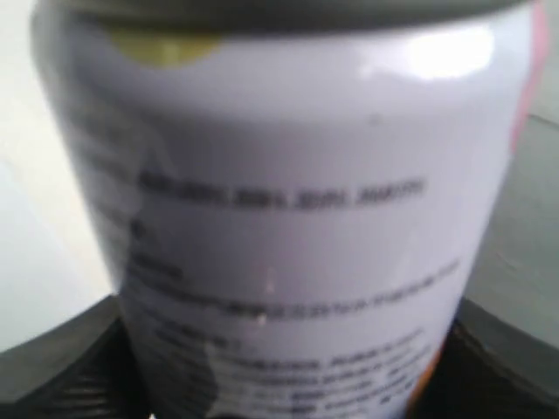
Measured from the camera, the point at column 23, row 190 is 31 centimetres away.
In this image, the depth of the point at column 558, row 300 is roughly 67 centimetres.
The extra depth of the point at column 507, row 302 over the point at column 474, row 375 is 65 centimetres.
The point at column 23, row 25 sits 40 centimetres from the camera.
The distance between the lens and the point at column 92, row 391 is 8 centimetres.
The point at column 527, row 142 appears at a camera distance of 59 centimetres.
The vector from the point at column 92, row 391 to the point at column 23, row 25 has a length of 42 centimetres.
Going straight from the point at column 527, row 142 to the point at column 507, row 302 covers 29 centimetres.
